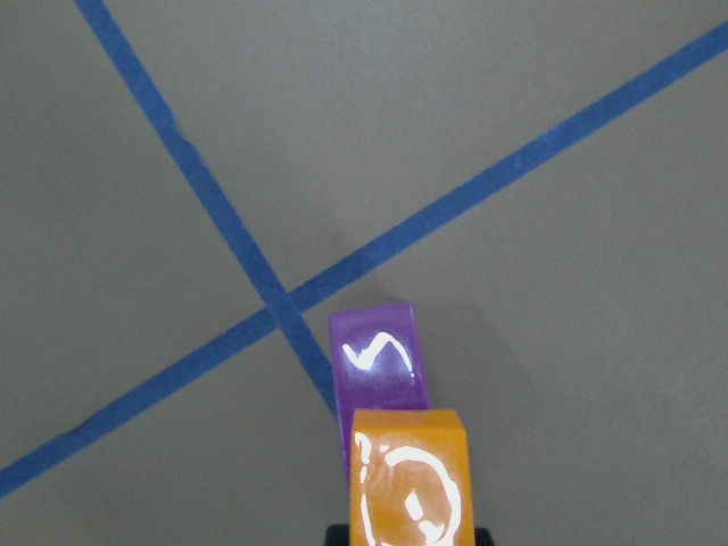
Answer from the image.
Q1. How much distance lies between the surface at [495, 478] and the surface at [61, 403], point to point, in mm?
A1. 176

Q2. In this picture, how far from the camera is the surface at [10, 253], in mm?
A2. 215

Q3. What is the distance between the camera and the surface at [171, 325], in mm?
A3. 212

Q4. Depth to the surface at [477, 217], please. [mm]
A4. 208

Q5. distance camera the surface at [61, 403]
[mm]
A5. 213

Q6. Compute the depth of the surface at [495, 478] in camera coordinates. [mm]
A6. 204

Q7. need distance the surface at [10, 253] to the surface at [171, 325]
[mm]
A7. 74

